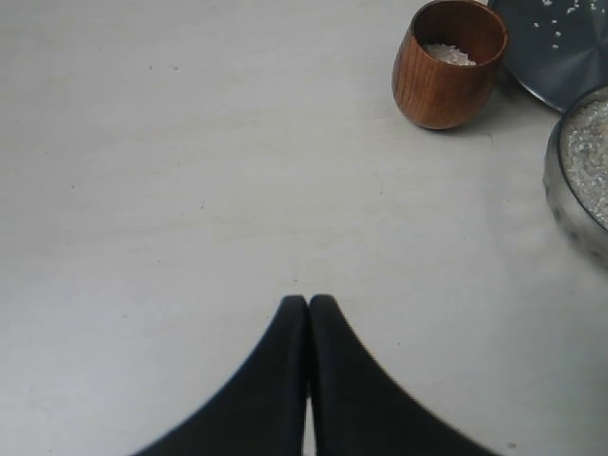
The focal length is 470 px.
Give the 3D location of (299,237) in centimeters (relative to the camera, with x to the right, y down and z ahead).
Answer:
(-0.2, 2.2, 33.6)

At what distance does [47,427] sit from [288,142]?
24.9 cm

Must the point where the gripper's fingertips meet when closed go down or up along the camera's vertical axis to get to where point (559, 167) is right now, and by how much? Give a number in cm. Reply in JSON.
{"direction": "up", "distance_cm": 5.6}

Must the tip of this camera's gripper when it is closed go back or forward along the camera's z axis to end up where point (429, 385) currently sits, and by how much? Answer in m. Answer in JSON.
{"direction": "forward", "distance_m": 0.171}

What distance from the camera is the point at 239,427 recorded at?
0.209 ft

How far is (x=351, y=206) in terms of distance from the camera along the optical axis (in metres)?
0.346

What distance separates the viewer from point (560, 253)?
0.326 meters

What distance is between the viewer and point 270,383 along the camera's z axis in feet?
0.253

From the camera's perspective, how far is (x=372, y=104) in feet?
1.266

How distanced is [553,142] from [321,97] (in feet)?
0.581

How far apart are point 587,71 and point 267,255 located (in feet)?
1.008

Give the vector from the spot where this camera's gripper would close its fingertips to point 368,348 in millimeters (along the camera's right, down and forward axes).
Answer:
(40, 59, 182)

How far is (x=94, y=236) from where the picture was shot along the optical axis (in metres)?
0.340

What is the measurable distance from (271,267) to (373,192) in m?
0.095

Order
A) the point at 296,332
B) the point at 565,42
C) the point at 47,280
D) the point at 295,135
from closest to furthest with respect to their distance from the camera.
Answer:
the point at 296,332 < the point at 47,280 < the point at 295,135 < the point at 565,42

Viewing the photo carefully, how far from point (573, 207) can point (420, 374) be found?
13.6 cm

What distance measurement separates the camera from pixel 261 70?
0.404 metres

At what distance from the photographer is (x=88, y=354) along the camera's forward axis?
0.997 feet

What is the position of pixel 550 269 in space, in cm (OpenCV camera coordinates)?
(16.9, 4.2, 32.1)

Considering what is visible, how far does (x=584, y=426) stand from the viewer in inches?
10.98

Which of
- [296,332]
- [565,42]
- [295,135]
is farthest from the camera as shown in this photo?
[565,42]

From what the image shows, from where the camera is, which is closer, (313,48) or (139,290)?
(139,290)

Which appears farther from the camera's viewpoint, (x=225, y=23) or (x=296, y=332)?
(x=225, y=23)

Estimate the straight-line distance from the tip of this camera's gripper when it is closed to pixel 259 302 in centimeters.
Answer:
20.1

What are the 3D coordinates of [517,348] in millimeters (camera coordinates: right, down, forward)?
(136, 90, 300)

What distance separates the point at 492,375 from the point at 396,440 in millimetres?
266

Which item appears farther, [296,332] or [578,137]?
[578,137]
